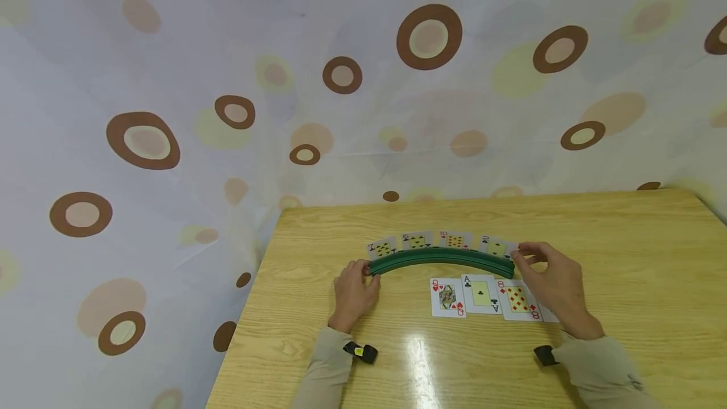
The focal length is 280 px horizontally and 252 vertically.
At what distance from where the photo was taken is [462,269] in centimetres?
62.1

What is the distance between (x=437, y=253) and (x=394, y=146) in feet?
0.91

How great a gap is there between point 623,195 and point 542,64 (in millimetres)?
427

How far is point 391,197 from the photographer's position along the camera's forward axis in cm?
75.8

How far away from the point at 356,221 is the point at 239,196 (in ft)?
0.98

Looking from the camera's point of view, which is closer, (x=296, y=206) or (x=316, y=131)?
(x=316, y=131)

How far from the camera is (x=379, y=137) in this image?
2.030 ft

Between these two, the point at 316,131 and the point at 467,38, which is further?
the point at 316,131

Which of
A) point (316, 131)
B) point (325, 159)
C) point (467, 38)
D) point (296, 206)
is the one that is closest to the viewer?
point (467, 38)

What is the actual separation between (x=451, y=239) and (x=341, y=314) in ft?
0.88

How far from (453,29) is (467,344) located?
1.909 feet

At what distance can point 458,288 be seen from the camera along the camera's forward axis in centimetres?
57.3

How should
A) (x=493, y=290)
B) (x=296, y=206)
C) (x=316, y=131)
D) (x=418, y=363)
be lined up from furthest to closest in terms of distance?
(x=296, y=206) → (x=316, y=131) → (x=493, y=290) → (x=418, y=363)

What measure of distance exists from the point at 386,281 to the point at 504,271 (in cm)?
24.0

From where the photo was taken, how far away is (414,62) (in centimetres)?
47.9

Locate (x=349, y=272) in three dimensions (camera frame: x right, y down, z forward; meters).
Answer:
(-0.015, 0.154, 0.585)

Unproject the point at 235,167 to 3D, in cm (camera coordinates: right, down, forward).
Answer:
(-26.5, -9.2, 61.4)

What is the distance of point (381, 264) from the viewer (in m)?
0.62

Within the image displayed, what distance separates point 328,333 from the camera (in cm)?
48.7

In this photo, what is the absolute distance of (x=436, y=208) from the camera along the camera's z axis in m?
0.73

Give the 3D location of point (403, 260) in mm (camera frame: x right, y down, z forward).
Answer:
(101, 133, 611)

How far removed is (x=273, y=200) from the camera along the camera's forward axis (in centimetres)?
74.6

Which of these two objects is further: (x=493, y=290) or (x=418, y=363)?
(x=493, y=290)
